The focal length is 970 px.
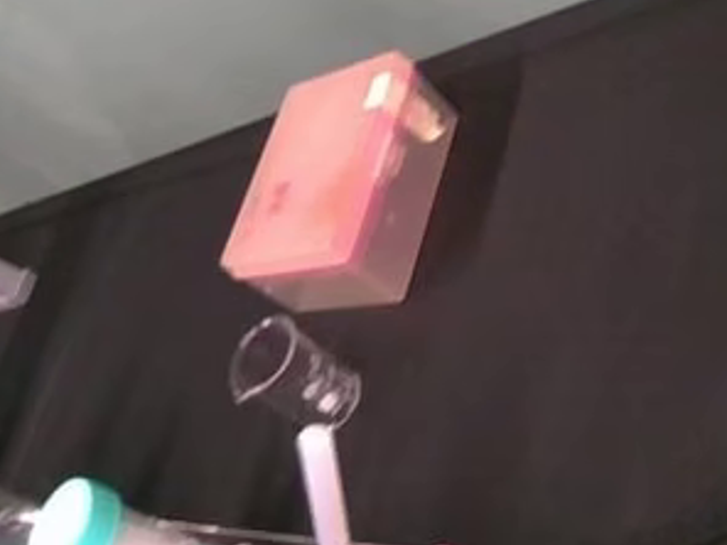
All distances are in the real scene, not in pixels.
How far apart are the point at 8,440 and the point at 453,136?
1.263ft

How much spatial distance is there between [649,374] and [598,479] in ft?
0.142

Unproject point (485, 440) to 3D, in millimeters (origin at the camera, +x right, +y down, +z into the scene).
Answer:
(49, 68, 393)

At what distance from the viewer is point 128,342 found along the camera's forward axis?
625 millimetres

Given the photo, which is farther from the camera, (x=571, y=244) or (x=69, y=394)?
(x=69, y=394)

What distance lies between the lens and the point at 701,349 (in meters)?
0.348

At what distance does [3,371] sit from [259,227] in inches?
13.67

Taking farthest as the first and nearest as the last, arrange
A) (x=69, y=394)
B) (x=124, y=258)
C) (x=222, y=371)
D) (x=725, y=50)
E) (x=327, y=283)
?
1. (x=124, y=258)
2. (x=69, y=394)
3. (x=222, y=371)
4. (x=327, y=283)
5. (x=725, y=50)

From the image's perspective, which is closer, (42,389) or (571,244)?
(571,244)

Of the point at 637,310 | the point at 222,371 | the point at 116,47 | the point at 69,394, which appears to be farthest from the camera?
the point at 116,47

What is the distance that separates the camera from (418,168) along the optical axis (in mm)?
481

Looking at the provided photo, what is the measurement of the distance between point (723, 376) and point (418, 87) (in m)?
0.218

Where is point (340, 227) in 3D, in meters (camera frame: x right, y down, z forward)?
(-0.011, -0.021, 0.443)

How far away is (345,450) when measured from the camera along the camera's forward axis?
0.443 metres

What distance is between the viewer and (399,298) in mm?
467

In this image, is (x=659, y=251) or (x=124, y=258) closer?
(x=659, y=251)

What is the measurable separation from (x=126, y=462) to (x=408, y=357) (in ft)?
0.676

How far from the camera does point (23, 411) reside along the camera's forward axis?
0.676 metres

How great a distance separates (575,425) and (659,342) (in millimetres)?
44

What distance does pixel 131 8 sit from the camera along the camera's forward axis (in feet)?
3.394

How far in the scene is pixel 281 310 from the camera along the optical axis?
531 millimetres

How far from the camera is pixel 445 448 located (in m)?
0.404

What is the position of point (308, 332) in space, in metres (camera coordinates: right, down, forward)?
(-0.029, 0.031, 0.505)
